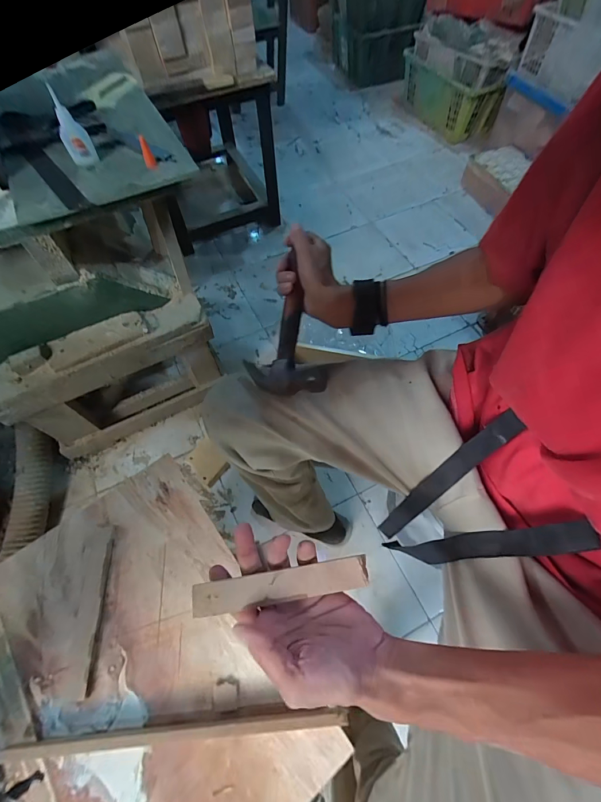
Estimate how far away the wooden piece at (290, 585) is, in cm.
27.7
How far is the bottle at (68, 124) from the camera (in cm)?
45.4
